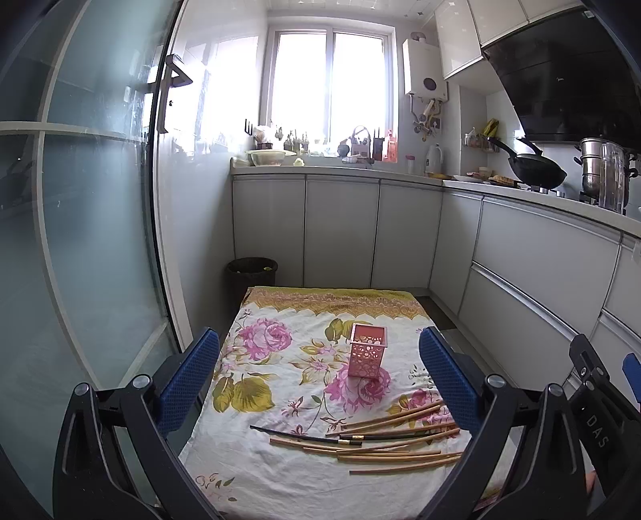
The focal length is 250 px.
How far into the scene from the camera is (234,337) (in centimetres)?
62.0

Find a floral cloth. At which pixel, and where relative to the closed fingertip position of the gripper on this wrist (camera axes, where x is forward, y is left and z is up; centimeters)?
(280,384), offset (35.2, 8.6, -22.9)

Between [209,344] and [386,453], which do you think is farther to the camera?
[386,453]

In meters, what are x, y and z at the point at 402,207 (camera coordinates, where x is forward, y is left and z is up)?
(1.340, -0.471, 0.315)

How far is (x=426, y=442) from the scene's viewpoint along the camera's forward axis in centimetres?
33.0

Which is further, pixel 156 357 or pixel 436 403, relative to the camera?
pixel 436 403

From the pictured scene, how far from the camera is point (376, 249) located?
4.650ft

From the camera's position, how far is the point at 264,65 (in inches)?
61.05

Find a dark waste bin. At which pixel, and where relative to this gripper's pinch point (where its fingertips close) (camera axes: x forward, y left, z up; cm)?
[252,274], offset (96.6, 30.9, -2.1)

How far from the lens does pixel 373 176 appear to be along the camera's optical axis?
127.7 centimetres

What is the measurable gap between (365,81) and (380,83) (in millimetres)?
127

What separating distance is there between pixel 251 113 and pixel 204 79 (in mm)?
901

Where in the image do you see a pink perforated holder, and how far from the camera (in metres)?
(368, 351), 0.485 metres

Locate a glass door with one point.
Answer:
(92, 240)

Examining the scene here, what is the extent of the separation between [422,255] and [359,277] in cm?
42.3

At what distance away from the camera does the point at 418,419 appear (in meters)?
0.384

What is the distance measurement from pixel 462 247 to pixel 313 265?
0.841m

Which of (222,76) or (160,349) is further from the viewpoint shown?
(222,76)

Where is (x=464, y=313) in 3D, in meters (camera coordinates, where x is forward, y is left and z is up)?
(1.099, -0.740, -0.265)

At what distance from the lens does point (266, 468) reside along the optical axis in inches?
11.16

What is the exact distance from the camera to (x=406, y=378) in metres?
0.502
